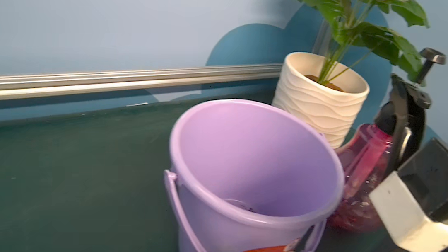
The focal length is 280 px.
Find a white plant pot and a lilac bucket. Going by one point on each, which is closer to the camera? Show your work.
White plant pot: pixel (328, 109), depth ≈ 56.7 cm
Lilac bucket: pixel (254, 183), depth ≈ 44.7 cm
Comparison: 44.7 < 56.7
Answer: lilac bucket
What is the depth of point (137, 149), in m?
0.50
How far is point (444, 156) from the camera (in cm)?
13.4
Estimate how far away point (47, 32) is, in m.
0.47
